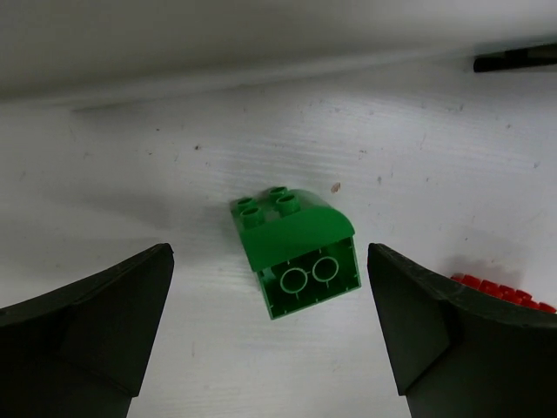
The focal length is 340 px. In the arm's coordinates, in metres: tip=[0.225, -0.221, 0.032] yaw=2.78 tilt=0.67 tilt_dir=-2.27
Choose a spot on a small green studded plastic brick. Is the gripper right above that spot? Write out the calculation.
Small green studded plastic brick: at (297, 239)
Spot straight below the gripper: (267, 250)
Offset right in the image ≈ 0.011 m
Offset up in the image ≈ 0.007 m
Image right, in the arm's axes = (cos(yaw), sin(yaw)) = (cos(2.78), sin(2.78)) = (-0.935, 0.354)
Image up, in the arm's axes = (-sin(yaw), cos(yaw)) = (-0.354, -0.935)
Move = offset right × image right + offset up × image up = 0.011 × (-0.935, 0.354) + 0.007 × (-0.354, -0.935) = (-0.013, -0.003) m
Goal = tip + move = (0.225, -0.221) + (-0.013, -0.003) = (0.212, -0.224) m
Distance to move = √((-0.013)² + (-0.003)²) = 0.013 m
Lined up (within 0.02 m)? 0.013 < 0.02, so yes
